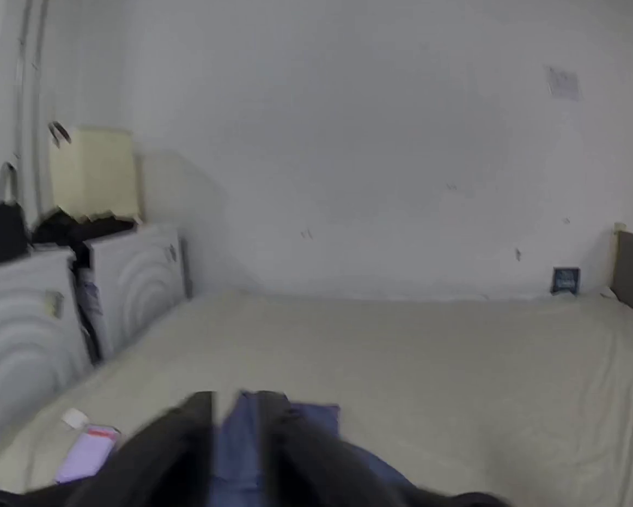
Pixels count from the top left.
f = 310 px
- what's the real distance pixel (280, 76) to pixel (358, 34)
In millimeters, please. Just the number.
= 418
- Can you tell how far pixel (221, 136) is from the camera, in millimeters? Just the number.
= 1372
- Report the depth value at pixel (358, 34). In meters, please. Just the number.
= 1.177
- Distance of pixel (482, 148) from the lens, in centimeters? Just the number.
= 120.0
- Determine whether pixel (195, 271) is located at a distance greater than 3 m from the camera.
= no
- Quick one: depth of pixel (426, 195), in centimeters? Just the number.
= 128.2
